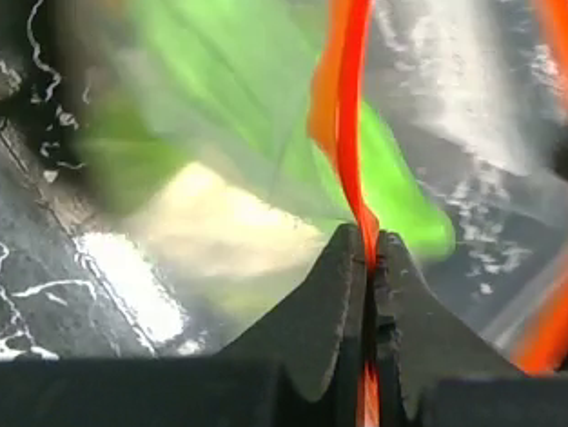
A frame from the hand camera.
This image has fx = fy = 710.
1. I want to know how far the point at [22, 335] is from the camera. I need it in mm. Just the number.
388
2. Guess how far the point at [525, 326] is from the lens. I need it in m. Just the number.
0.574
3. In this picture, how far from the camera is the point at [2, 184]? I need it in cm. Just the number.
36.9
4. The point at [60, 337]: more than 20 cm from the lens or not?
yes
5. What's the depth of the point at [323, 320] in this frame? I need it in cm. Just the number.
9.1
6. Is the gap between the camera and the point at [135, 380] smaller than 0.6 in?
no
